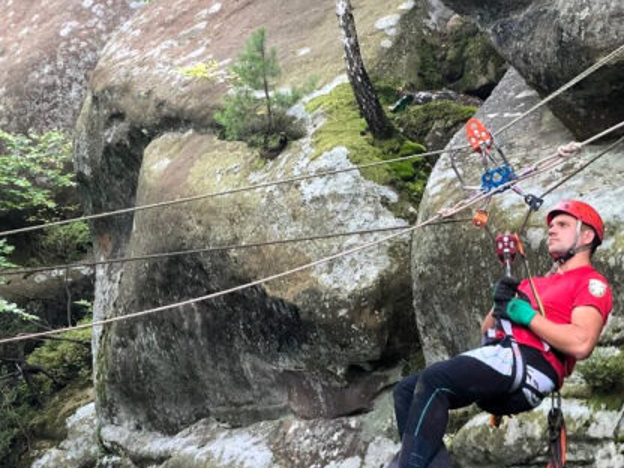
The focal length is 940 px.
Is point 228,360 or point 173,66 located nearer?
point 228,360

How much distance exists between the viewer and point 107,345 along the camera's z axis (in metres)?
11.9

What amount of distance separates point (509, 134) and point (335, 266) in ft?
6.26

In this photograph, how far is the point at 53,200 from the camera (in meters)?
15.8

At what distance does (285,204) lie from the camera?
361 inches

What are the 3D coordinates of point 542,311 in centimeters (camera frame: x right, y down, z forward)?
(114, 39, 478)

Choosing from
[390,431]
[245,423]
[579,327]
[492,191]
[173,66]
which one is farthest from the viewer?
[173,66]

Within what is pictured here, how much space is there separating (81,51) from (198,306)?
8253 millimetres

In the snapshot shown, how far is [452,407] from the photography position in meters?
4.97

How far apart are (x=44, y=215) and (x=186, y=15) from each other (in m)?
4.97

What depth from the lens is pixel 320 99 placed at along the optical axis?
10035 mm

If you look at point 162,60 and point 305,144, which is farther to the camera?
point 162,60

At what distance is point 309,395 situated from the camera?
9030 mm

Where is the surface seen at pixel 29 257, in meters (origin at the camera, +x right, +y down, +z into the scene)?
(-5.10, 0.41, 16.72)

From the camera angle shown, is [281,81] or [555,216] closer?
[555,216]

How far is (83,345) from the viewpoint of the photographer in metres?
15.9

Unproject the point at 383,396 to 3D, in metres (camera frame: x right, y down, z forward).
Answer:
(0.65, 1.49, 8.61)

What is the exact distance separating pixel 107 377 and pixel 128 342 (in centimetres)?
86

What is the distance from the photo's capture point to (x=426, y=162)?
934 centimetres

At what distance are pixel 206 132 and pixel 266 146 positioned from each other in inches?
56.2

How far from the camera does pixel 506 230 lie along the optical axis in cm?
714

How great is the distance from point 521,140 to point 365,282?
70.8 inches

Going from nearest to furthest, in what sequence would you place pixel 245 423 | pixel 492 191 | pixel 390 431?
1. pixel 492 191
2. pixel 390 431
3. pixel 245 423
